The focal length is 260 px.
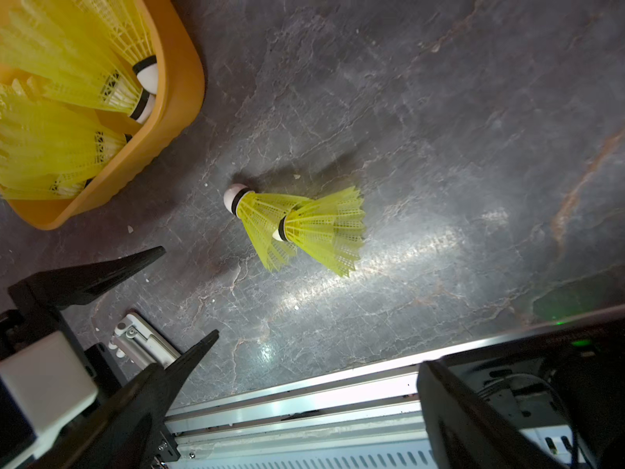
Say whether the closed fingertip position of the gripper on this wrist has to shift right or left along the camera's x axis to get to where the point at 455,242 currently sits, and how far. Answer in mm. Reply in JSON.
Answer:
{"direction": "right", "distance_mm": 119}

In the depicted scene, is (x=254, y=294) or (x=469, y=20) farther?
(x=254, y=294)

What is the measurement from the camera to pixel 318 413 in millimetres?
314

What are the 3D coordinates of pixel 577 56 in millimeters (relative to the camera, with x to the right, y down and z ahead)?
(158, -100, 170)

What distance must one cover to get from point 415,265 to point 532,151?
10.7 centimetres

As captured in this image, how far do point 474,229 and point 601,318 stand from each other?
0.113m

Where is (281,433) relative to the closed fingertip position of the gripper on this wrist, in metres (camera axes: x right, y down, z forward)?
(-0.033, 0.185, 0.239)

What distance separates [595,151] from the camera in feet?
0.598

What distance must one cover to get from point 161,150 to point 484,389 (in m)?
0.363

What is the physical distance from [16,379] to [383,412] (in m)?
0.295

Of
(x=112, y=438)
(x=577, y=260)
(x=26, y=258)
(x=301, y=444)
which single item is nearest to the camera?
(x=112, y=438)

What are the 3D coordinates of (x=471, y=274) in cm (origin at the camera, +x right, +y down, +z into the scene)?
(12.6, 3.0, 22.3)

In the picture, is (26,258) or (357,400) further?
(26,258)

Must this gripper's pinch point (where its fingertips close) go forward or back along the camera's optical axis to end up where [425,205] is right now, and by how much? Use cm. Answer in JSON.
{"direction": "forward", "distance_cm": 11.9}

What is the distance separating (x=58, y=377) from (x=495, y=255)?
10.62 inches

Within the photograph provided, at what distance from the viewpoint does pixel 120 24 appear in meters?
0.183

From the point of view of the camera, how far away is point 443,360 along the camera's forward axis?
0.256 m

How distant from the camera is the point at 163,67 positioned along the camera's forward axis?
0.161 meters

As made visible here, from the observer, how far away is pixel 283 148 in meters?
0.227

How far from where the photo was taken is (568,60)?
17.1cm

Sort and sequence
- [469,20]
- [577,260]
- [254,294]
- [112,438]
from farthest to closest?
[254,294] > [577,260] > [469,20] > [112,438]

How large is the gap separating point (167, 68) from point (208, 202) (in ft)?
0.398

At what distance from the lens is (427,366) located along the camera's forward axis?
97 millimetres

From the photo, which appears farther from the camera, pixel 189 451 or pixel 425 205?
pixel 189 451

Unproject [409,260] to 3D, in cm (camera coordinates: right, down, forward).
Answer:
(8.0, 2.0, 23.2)

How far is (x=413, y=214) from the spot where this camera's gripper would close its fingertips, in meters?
0.164

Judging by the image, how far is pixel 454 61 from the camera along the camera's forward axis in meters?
0.183
